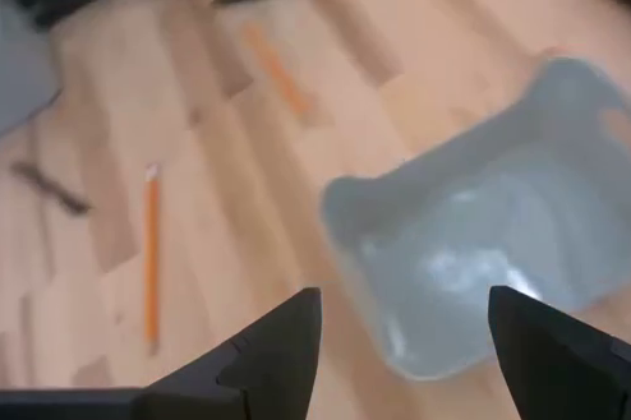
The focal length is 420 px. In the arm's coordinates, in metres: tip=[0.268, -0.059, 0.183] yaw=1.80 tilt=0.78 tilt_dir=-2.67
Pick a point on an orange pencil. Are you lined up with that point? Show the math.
Orange pencil: pixel (152, 174)
Where the gripper would land if it went straight down: (445, 362)
Offset right in the picture ~ -0.276 m
Offset up in the picture ~ 0.183 m
Picture right, in the arm's axes = (cos(yaw), sin(yaw)) = (cos(1.80), sin(1.80)) = (-0.227, 0.974)
Picture up, in the arm's axes = (-sin(yaw), cos(yaw)) = (-0.974, -0.227)
Move = offset right * picture right + offset up * picture up = -0.276 * (-0.227, 0.974) + 0.183 * (-0.974, -0.227) = (-0.116, -0.310) m
Target = tip + move = (0.268, -0.059) + (-0.116, -0.310) = (0.152, -0.369) m
Distance to move = sqrt((-0.116)**2 + (-0.310)**2) = 0.331 m
Lined up (within 0.02 m)? 0.331 >= 0.02, so no
